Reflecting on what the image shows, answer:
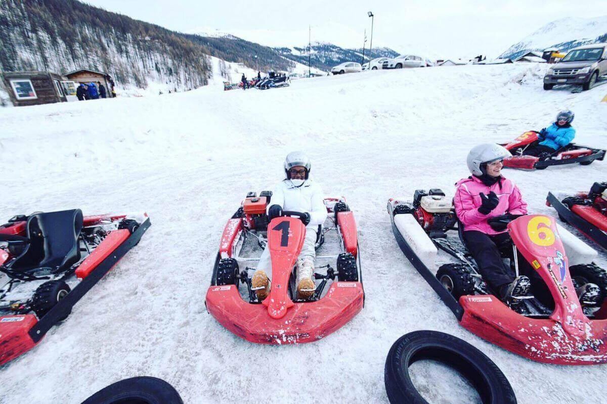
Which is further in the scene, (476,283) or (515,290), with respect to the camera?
(476,283)

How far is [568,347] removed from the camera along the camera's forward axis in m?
2.04

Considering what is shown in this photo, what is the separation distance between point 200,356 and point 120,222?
261cm

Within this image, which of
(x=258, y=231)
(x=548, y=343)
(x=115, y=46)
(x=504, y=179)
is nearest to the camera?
(x=548, y=343)

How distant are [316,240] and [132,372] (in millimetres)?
2262

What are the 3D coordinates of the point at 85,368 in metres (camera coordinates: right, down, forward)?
(-1.84, 1.41, 2.33)

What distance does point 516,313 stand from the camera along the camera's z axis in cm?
224

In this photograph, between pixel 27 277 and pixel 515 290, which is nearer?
pixel 515 290

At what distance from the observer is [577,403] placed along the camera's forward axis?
1.95m

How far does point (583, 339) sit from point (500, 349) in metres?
0.56

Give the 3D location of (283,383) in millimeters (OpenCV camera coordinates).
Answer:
(-158, 1436, 2186)

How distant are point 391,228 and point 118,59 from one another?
68917 millimetres

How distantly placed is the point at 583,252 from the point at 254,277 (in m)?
3.30

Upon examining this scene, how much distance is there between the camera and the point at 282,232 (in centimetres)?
301

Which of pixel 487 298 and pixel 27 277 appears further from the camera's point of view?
pixel 27 277

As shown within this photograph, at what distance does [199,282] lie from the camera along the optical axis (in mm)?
3355

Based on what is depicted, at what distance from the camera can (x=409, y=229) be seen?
3.43 metres

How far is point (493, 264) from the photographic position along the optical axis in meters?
2.76

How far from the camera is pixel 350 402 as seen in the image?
6.65 ft

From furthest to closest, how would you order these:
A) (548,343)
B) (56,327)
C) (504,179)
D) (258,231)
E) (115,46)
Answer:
(115,46)
(258,231)
(504,179)
(56,327)
(548,343)

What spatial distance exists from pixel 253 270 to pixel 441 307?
2.16 metres

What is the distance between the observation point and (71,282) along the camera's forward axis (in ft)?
11.1

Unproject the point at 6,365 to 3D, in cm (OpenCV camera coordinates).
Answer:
(-256, 141, 238)
